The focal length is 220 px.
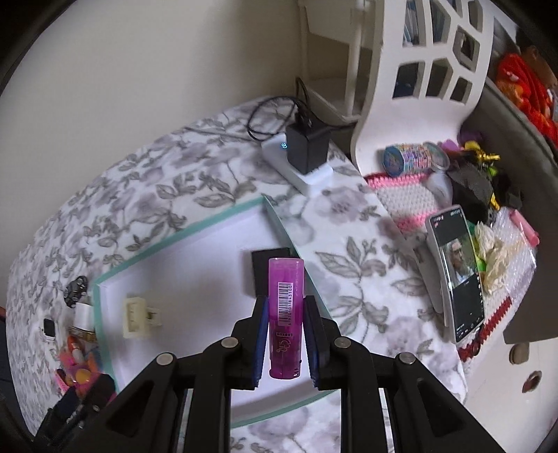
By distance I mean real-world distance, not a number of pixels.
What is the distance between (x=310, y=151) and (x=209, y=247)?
17.2cm

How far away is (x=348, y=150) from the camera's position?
0.363 metres

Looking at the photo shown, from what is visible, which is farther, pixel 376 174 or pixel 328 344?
pixel 376 174

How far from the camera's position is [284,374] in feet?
0.379

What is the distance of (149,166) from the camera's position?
0.353 metres

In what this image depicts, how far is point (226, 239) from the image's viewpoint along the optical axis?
0.267 m

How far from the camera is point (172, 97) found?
35.2 centimetres

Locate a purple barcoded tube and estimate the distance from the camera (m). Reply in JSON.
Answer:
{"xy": [284, 314], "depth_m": 0.111}

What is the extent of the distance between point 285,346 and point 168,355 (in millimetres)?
67

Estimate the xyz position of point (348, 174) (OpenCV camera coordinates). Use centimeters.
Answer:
(10.0, -10.8, 30.4)

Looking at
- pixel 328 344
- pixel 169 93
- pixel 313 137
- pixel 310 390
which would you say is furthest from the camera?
pixel 169 93

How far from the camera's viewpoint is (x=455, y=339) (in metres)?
0.174

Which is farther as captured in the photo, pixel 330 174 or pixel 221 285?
pixel 330 174

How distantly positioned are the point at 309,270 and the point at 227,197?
0.157 metres

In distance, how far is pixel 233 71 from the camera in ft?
1.197

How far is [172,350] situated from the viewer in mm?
211

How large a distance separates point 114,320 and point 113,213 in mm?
203

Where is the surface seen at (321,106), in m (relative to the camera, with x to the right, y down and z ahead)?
(0.087, -0.311, 0.402)
